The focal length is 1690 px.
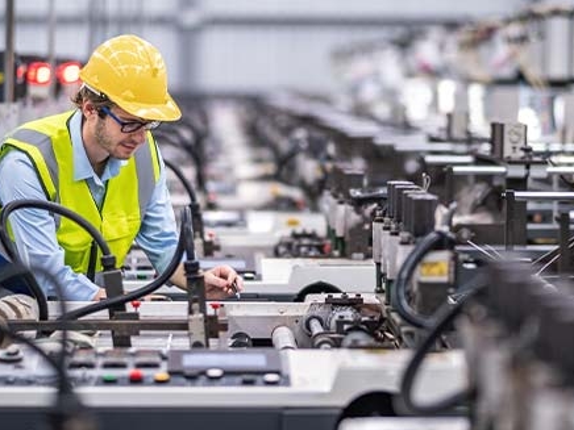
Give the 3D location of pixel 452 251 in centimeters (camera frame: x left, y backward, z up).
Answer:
(-37, -374, -8)

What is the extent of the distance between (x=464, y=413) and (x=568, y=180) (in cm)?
303

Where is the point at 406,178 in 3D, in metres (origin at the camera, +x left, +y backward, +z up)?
(-0.57, -8.13, 0.18)

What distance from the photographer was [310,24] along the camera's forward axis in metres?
24.1

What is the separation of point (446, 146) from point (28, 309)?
446 centimetres

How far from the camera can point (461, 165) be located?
6848 millimetres

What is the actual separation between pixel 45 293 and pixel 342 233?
181 centimetres

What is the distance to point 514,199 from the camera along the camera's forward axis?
17.4ft

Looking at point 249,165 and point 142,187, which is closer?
point 142,187

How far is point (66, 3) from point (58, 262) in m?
18.9

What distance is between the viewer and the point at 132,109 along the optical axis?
481 centimetres

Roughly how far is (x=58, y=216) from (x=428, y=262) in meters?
1.66

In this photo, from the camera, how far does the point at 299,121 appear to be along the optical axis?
14050mm

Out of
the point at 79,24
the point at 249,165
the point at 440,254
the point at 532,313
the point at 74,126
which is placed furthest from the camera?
the point at 79,24

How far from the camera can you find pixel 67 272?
474 centimetres

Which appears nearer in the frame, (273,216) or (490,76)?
(273,216)

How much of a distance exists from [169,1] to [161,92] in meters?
19.1

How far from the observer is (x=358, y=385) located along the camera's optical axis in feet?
11.9

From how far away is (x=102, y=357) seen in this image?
3.86 m

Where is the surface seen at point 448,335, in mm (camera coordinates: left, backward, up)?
(-403, -4225, -303)

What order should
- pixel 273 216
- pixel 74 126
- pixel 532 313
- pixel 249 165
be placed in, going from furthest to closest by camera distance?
pixel 249 165 > pixel 273 216 > pixel 74 126 > pixel 532 313

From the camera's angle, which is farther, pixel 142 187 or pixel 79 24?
pixel 79 24

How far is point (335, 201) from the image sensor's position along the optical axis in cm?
640
